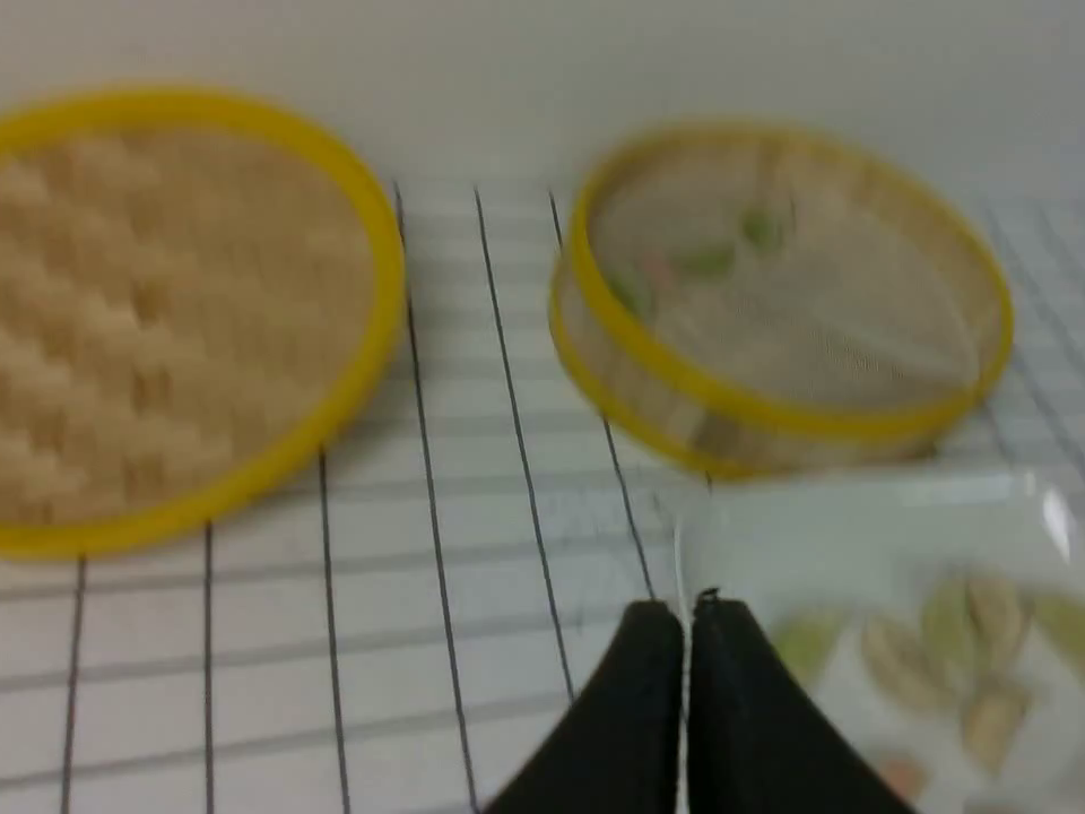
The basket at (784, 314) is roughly 26.5 centimetres across.
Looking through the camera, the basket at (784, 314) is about 59.8 centimetres away.
